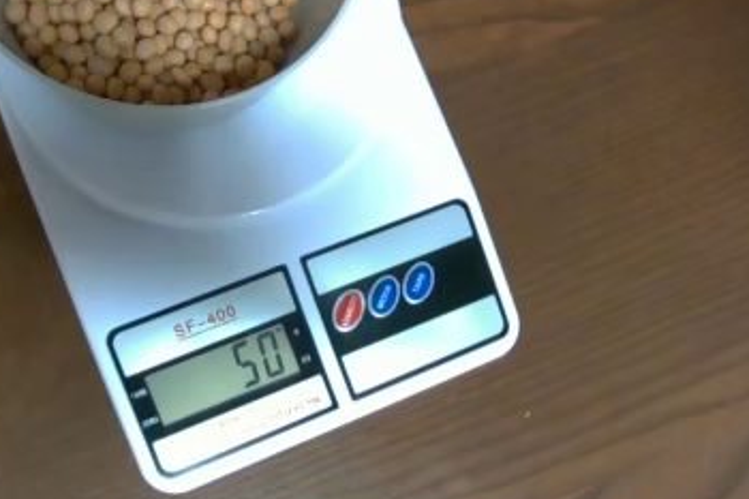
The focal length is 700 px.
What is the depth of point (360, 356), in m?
0.255
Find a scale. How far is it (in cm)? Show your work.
Location: (264, 225)
Edges: (43, 222), (423, 75)
Span in pixels = √((423 − 43)² + (222 − 75)²) = 407 px
Real span ≈ 15.0 cm
Depth = focal length × real span / span in pixels = 700 × 15.0 / 407 = 25.8 cm
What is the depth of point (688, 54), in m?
0.309
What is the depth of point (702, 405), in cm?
29.1
